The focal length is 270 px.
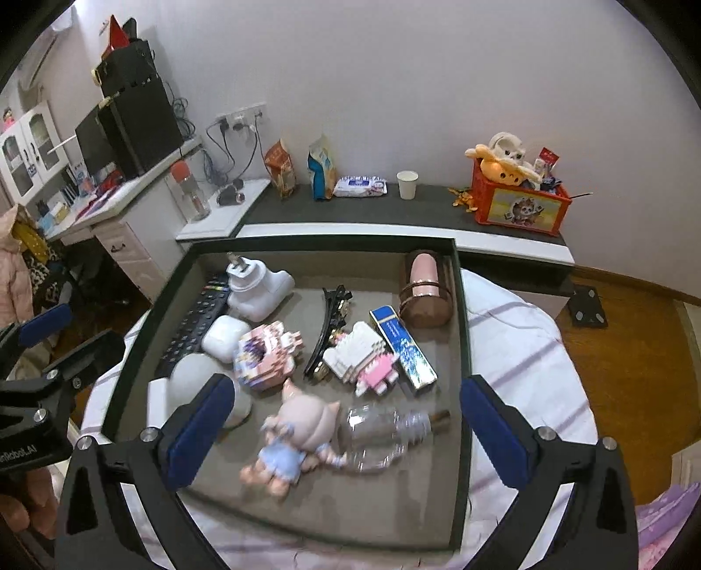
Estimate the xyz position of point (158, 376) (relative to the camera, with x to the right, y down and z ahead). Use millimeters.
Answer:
(-184, 75, 213)

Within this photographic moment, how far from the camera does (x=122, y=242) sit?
2.441ft

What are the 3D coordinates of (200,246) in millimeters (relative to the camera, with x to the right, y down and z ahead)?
(-165, -61, 273)

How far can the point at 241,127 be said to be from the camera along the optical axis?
86.0 cm

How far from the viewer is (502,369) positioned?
194 mm

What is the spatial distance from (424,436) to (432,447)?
0.01m

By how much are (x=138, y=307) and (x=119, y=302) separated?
155 millimetres

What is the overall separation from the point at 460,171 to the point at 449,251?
2.873 feet

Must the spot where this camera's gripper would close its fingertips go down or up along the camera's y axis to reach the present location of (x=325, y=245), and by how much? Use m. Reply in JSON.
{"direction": "up", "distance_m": 0.088}

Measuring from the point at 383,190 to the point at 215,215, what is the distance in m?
0.66

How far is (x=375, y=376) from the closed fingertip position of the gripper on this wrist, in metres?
0.06

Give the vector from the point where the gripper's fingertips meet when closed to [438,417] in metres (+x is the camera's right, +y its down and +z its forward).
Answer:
(0.064, 0.045, 0.039)

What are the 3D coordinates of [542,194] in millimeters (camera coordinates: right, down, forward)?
(610, -327, 625)

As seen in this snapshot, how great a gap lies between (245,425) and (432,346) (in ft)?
0.56

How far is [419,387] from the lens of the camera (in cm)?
18.5

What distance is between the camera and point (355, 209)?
888 millimetres

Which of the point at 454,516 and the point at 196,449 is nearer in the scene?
the point at 196,449

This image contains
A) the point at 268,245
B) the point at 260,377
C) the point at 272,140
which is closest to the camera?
the point at 260,377

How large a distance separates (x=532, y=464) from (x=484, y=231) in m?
0.85

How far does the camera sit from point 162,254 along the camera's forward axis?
874 millimetres

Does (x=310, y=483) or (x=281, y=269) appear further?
(x=281, y=269)

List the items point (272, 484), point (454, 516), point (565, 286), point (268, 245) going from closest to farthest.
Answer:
point (454, 516), point (272, 484), point (268, 245), point (565, 286)

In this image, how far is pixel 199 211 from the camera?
0.93 metres

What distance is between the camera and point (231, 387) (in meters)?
0.10

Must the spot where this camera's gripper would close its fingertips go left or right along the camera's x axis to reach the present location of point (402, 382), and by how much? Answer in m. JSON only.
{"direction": "right", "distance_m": 0.044}

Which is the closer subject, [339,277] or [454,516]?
[454,516]

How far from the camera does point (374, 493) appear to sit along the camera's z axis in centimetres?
15.3
